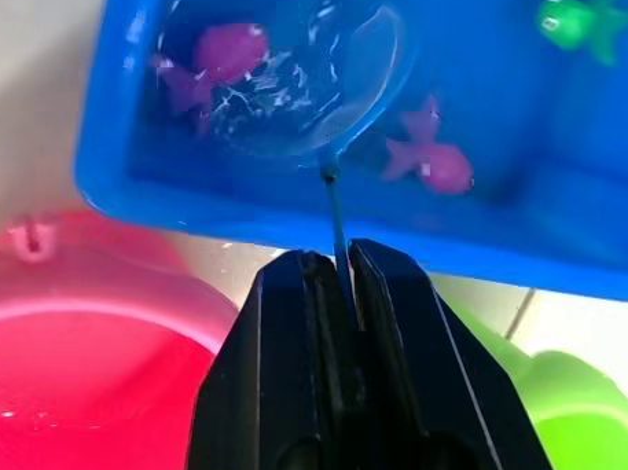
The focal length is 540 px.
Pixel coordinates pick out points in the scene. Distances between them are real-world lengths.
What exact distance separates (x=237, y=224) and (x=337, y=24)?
0.271 feet

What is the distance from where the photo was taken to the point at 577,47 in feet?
0.700

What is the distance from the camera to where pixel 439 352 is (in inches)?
2.53

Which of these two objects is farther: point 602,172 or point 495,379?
point 602,172

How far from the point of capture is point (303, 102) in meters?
0.176

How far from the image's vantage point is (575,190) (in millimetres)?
216

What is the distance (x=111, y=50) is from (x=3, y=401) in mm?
144

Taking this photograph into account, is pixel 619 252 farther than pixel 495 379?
Yes

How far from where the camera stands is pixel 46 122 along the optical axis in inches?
6.66

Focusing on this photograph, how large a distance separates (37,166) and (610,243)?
20.6cm

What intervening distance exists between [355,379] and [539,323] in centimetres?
24.1

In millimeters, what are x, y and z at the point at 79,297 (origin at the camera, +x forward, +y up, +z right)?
(117, -14, -52)

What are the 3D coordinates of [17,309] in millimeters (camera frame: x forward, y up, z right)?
(112, -16, -63)

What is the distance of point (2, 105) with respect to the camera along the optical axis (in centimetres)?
16.4

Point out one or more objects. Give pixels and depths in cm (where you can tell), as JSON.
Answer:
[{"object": "net", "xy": [305, 72]}, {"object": "pink fish", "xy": [227, 48], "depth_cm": 16.0}]

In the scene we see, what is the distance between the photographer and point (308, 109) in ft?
0.582

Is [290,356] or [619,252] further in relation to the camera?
[619,252]

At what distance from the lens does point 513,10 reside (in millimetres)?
200
